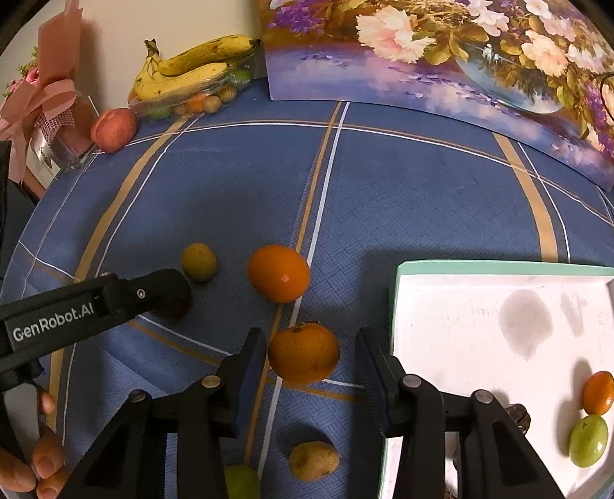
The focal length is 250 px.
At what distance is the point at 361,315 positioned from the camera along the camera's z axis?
144 mm

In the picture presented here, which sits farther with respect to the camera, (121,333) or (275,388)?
(121,333)

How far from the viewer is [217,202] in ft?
0.657

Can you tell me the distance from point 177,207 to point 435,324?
0.731 feet

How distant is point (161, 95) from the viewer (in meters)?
0.258

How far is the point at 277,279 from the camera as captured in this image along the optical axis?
0.433 feet

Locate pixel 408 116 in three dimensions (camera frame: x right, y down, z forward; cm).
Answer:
(11.6, -15.5, 24.4)

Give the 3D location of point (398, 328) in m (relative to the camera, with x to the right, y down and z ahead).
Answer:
(0.054, 0.046, 0.135)

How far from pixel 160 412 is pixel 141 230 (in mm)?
191

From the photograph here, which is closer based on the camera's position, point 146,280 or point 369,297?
point 146,280

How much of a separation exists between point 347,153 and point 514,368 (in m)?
0.216

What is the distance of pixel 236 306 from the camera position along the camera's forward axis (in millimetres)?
155

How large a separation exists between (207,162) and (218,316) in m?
0.161

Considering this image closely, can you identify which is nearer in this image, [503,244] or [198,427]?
[198,427]

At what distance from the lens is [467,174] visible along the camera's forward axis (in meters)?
0.189

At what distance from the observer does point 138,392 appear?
6.0 cm

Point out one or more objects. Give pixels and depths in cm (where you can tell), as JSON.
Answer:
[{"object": "flower painting", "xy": [452, 53]}, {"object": "orange tangerine", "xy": [303, 352], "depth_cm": 10.7}, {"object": "yellowish fruit", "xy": [313, 460], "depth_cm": 9.0}, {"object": "small orange fruit", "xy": [599, 393]}, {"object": "red apple", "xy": [113, 129], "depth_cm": 26.8}, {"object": "pink gift box", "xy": [47, 110]}]

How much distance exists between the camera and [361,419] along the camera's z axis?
4.47 inches
